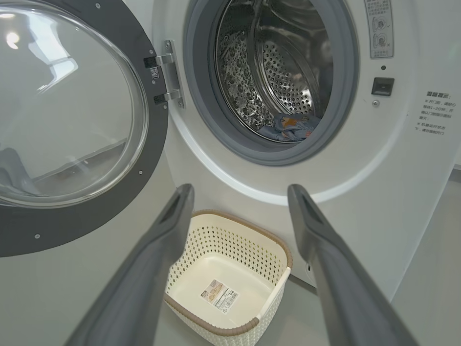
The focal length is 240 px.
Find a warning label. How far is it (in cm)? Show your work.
Position in the image: (219, 295)
Opposite edges: (207, 286), (233, 304)
Apparent size = √((233 - 207)² + (304 - 286)²) = 32 px
True size ≈ 7.1 cm
Distance from the camera = focal length · true size / apparent size = 240 · 7.1 / 32 = 53.2 cm
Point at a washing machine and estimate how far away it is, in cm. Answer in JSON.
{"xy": [104, 98], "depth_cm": 40.2}
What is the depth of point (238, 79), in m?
0.664
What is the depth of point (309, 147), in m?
0.373
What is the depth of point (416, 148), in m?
0.271
